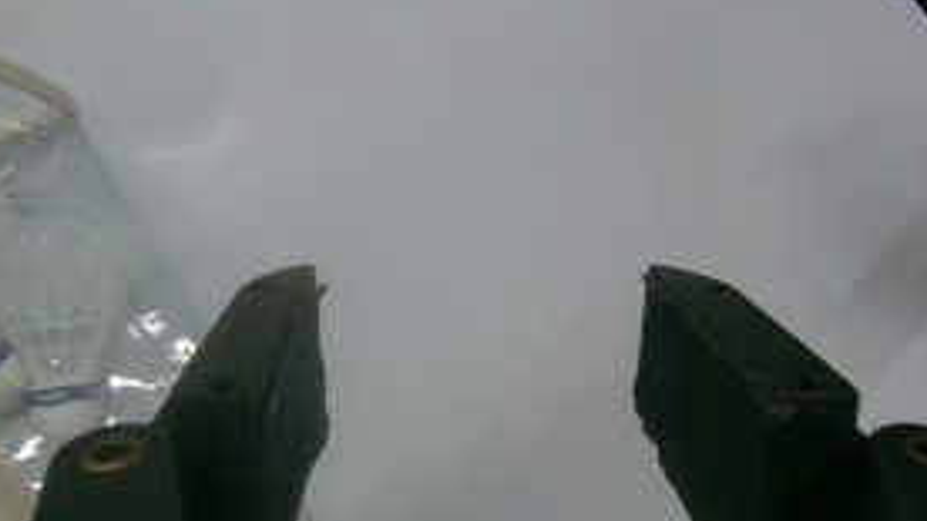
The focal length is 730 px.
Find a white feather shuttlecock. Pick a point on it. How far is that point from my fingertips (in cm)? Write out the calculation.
Where the fingertips would meet: at (472, 327), depth ~ 11.4 cm
White feather shuttlecock: at (52, 270), depth ~ 31.1 cm
Ahead = object depth - fingertip depth = 31.1 - 11.4 = 19.7 cm
Right of the fingertips ~ -16.3 cm
Down from the fingertips ~ -1.1 cm
Distance = sqrt(ahead**2 + right**2 + down**2) = sqrt(19.7**2 + (-16.3)**2 + (-1.1)**2) = 25.6 cm
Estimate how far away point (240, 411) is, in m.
0.071
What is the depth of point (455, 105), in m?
0.395
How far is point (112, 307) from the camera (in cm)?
31.2
